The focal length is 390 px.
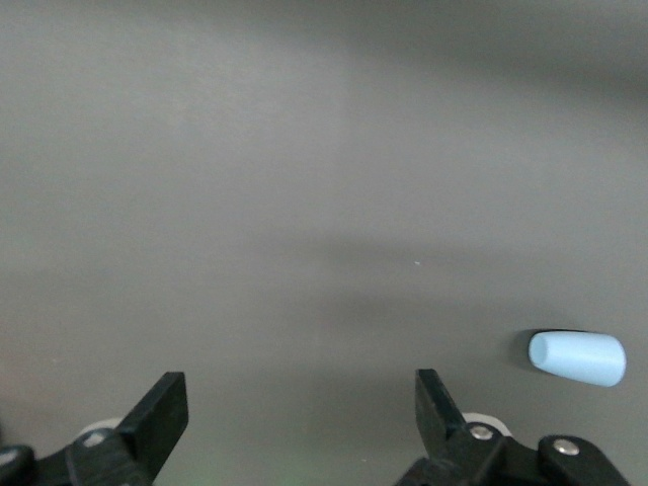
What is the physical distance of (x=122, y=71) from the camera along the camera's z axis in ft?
1.58

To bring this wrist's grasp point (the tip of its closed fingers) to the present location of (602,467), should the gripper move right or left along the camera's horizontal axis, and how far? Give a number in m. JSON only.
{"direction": "right", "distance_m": 0.074}

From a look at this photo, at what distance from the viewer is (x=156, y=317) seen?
0.56 meters

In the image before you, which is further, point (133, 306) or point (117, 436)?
point (133, 306)

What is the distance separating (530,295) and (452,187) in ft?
0.71

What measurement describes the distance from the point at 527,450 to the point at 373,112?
47.5cm

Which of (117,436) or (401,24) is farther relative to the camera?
(401,24)

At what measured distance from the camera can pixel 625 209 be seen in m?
0.58

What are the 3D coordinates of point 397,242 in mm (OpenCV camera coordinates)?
(101, -7, 565)

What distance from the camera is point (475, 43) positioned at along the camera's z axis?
0.51 metres

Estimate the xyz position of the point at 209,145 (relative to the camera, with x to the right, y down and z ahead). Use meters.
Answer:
(-0.155, -0.134, 0.513)

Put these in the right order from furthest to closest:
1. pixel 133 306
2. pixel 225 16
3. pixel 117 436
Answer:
1. pixel 133 306
2. pixel 225 16
3. pixel 117 436

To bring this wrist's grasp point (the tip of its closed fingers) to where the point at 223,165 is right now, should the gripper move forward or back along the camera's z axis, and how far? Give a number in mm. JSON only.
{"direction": "forward", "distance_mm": 356}

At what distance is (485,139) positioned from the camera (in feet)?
1.77

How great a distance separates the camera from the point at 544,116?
21.16 inches

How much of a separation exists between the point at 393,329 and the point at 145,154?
0.43m

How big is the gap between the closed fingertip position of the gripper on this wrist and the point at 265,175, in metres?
0.40

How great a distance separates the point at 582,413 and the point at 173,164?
76.9cm

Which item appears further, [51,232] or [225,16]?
[51,232]

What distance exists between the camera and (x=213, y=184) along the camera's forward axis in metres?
0.53

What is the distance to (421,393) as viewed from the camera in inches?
5.61

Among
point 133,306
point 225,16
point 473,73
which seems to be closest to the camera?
point 225,16

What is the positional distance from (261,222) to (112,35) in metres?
0.29

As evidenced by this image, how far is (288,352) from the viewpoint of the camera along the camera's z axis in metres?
0.59

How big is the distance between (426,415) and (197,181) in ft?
1.52

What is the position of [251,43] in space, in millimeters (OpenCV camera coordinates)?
(-94, -255, 487)

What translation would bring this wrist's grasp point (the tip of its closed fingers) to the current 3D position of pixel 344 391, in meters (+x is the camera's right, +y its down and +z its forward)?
(0.038, 0.165, 0.455)
